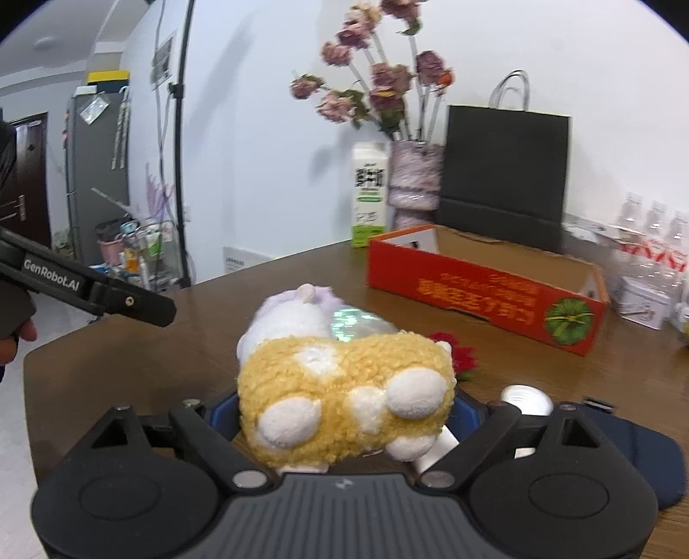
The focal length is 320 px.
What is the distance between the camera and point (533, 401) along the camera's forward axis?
214 millimetres

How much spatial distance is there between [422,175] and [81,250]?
2576 mm

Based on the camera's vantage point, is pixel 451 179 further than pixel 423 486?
Yes

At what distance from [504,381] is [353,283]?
278 millimetres

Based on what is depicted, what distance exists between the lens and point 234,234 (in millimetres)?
1263

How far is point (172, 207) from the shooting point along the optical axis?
1521mm

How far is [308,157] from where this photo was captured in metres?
0.908

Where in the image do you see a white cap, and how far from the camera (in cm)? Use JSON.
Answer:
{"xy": [528, 400], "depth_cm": 21.6}

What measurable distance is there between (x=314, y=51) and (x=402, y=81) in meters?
0.510

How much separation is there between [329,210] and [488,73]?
0.598 meters

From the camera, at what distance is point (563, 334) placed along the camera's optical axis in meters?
0.311

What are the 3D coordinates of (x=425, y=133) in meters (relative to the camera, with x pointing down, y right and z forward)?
(-0.426, 0.190, 0.668)

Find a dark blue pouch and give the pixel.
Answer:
(646, 452)

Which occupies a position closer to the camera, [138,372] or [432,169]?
[138,372]

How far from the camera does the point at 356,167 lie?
2.054 ft

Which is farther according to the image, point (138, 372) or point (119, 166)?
point (119, 166)

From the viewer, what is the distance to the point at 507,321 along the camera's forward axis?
35.5 cm

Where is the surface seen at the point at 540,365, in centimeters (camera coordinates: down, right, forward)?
(5.9, 20.4, 29.0)

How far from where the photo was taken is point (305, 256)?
61.8cm
